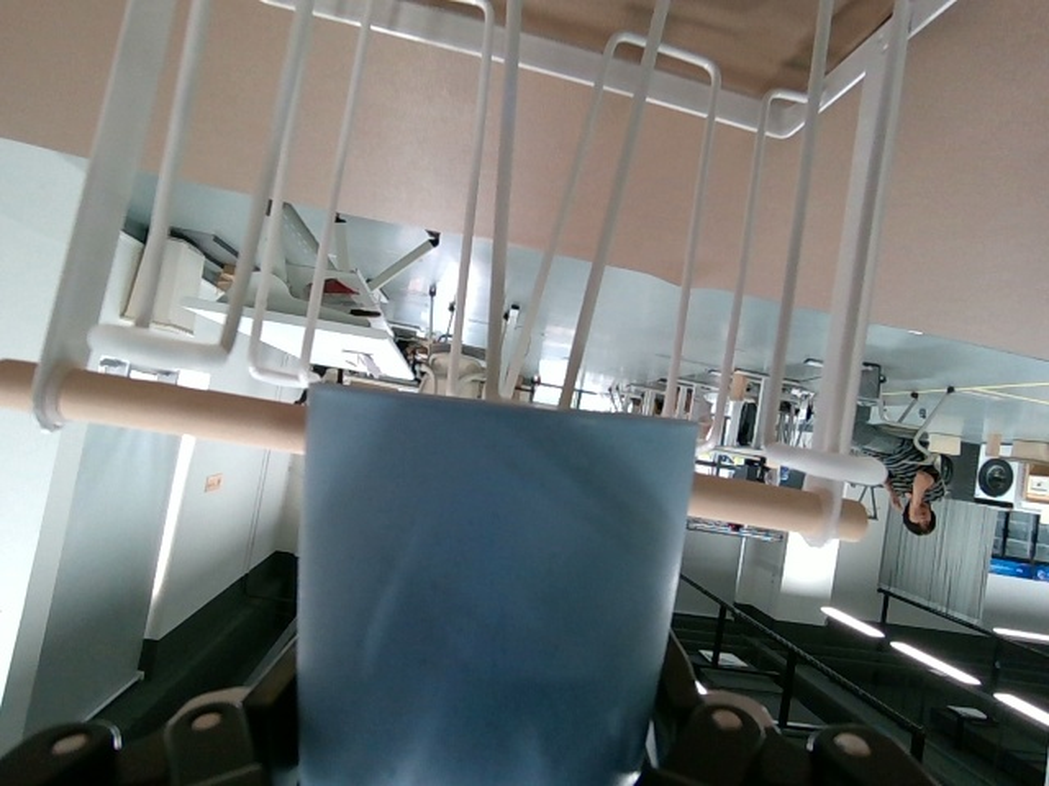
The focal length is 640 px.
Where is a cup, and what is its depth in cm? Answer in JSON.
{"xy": [492, 588], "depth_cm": 11.2}
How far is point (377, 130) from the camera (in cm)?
36.9
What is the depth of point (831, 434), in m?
0.154
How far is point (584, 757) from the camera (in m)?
0.120
